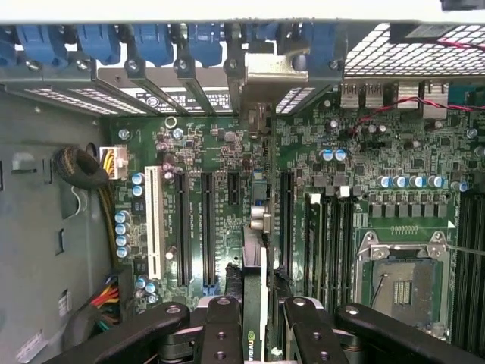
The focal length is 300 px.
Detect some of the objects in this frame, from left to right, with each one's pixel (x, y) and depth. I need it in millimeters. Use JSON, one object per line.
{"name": "blue plastic latch", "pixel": [45, 45], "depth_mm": 107}
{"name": "blue plastic latch", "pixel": [101, 42], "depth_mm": 107}
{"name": "blue silver capacitor", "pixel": [121, 229], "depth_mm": 228}
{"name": "blue silver capacitor", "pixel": [123, 216], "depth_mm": 228}
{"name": "blue silver capacitor", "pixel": [123, 252], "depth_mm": 230}
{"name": "blue silver capacitor", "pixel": [138, 178], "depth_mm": 226}
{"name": "blue silver capacitor", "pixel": [138, 190], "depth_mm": 226}
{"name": "blue silver capacitor", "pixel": [141, 282], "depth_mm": 233}
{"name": "blue silver capacitor", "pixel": [150, 287], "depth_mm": 233}
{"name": "blue plastic latch", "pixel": [153, 43], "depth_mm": 106}
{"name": "white PCI slot", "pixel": [154, 192], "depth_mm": 223}
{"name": "black memory slot", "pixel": [181, 181], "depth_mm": 226}
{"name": "blue plastic latch", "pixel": [205, 47], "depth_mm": 108}
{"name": "black PCIe slot", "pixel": [207, 179], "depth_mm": 224}
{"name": "black PCIe slot", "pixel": [233, 178], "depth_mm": 225}
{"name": "black PCIe slot", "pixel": [286, 201], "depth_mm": 230}
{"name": "blue plastic latch", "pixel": [320, 37], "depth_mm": 106}
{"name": "blue silver capacitor", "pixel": [327, 155], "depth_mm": 223}
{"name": "blue silver capacitor", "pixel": [339, 155], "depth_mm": 222}

